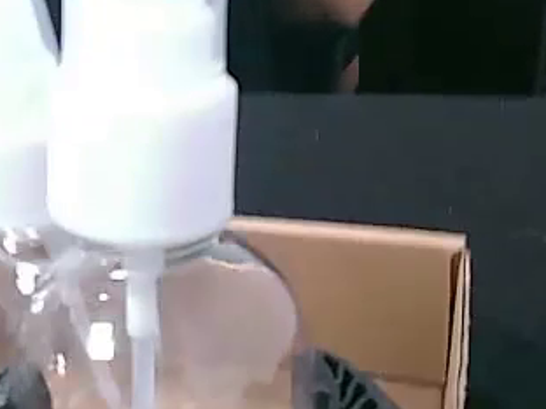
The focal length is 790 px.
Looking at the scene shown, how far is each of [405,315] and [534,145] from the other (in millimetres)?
132

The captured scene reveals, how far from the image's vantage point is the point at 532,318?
0.248 meters

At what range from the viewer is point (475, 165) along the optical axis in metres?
0.313

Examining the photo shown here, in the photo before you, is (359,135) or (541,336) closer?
(541,336)

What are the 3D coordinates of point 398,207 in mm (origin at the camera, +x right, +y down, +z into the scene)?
(46, 1, 297)

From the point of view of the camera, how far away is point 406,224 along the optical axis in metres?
0.289

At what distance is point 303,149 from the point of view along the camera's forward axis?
1.095 ft

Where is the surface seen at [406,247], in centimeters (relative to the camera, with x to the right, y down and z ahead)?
(3.3, 1.1, 20.3)

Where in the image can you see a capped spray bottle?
(151, 261)

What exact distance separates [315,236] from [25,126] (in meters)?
0.101

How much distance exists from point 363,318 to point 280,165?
11.6 centimetres

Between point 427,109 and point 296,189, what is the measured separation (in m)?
0.076

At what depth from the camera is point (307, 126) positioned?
1.139 ft

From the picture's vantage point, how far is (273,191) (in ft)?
1.024

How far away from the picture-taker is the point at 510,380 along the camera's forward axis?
230mm

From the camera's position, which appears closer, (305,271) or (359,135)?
(305,271)

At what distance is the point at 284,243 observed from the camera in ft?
0.704
